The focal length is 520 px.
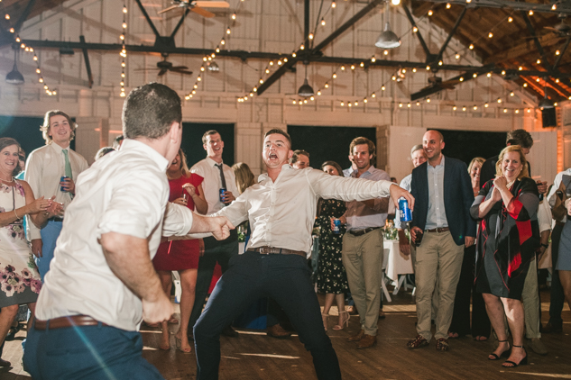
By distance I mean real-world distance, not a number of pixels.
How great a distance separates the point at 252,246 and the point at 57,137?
5.90 feet

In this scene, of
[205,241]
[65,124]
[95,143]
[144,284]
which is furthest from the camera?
[95,143]

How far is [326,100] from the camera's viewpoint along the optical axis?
1341 centimetres

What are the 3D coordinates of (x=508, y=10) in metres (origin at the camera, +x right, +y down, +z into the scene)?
(4.72, -3.82, 11.16)

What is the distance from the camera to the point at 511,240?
3.68 metres

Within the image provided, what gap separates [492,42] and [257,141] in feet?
20.9

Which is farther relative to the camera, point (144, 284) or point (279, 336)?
point (279, 336)

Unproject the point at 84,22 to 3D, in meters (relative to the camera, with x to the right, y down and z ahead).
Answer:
(-4.72, -3.93, 12.35)

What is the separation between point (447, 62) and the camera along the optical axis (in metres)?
14.2

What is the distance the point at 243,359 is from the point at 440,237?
177 cm

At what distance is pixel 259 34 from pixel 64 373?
1259cm

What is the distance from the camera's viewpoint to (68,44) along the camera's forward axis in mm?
11304

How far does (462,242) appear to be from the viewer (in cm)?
406

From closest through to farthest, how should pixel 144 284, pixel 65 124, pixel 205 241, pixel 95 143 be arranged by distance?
pixel 144 284 < pixel 65 124 < pixel 205 241 < pixel 95 143

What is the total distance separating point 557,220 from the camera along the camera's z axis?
4387mm

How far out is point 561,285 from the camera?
14.4ft

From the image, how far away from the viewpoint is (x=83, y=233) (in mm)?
1407

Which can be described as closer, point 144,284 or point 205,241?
point 144,284

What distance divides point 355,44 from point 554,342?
1044 centimetres

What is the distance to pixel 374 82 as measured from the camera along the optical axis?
13675 mm

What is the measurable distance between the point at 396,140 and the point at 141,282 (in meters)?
12.1

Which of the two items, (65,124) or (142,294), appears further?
(65,124)

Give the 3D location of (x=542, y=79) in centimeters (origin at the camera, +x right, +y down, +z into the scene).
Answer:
(650, -279, 1329)
